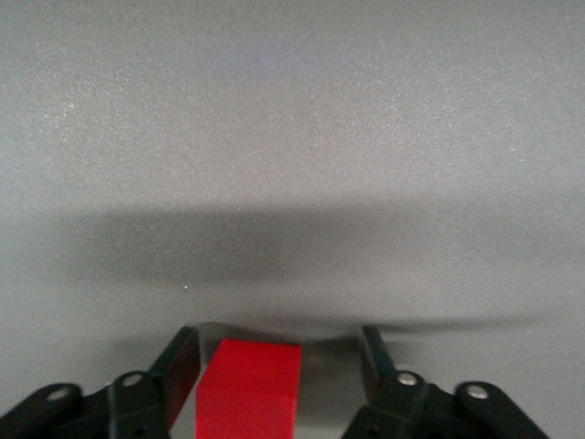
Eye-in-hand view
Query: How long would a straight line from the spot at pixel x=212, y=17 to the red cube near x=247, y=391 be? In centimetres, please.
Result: About 14 centimetres
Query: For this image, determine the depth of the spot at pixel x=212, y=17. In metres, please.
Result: About 0.14 metres
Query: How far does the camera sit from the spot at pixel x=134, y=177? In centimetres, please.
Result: About 15 centimetres
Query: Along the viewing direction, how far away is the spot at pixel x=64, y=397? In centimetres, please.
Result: About 10 centimetres
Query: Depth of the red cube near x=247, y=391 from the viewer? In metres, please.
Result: About 0.12 metres
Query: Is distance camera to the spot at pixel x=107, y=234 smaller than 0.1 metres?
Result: No
